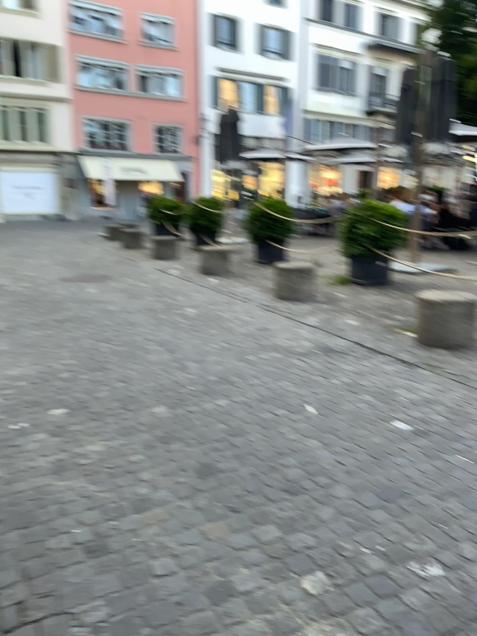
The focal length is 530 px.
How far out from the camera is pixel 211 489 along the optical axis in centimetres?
234

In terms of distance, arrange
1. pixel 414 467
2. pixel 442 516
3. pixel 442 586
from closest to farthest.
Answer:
pixel 442 586, pixel 442 516, pixel 414 467

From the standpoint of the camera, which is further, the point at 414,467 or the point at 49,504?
the point at 414,467

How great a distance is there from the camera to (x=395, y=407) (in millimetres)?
3262

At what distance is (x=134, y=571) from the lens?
6.06 ft

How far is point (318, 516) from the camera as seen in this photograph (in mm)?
2131

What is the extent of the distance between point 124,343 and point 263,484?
2.53 meters

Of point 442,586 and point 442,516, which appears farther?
point 442,516

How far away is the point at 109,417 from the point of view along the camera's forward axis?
3.11 metres

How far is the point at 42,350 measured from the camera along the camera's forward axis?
14.4 feet

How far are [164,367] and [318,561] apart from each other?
229 centimetres

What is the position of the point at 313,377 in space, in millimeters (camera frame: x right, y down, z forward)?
(535, 472, 3762)

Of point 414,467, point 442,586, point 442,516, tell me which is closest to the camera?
point 442,586

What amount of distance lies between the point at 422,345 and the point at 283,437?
238cm

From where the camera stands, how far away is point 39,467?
8.43ft

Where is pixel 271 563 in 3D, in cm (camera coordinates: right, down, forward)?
(12, 89, 187)

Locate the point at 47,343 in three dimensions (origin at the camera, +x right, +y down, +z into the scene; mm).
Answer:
(-1649, 276, 4605)

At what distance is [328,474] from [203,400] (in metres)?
1.12

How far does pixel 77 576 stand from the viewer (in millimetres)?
1831

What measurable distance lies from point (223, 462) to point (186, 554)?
26.6 inches

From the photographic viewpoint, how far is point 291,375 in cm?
381

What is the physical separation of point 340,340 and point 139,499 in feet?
9.64
